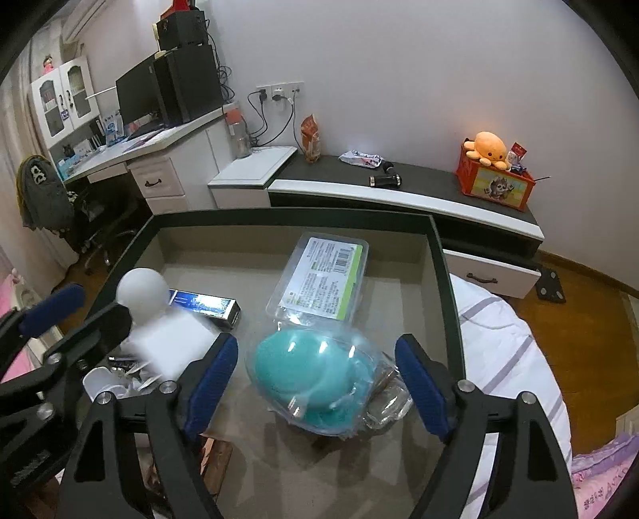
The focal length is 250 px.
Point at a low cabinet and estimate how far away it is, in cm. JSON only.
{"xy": [401, 191], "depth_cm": 86.3}
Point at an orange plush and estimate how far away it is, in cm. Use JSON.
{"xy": [489, 148], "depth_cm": 67.2}
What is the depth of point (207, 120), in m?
0.867
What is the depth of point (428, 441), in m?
0.119
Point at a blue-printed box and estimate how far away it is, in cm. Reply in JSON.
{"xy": [203, 305], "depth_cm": 18.8}
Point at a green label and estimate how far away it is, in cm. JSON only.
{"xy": [323, 280], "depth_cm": 17.6}
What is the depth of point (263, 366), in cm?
10.5
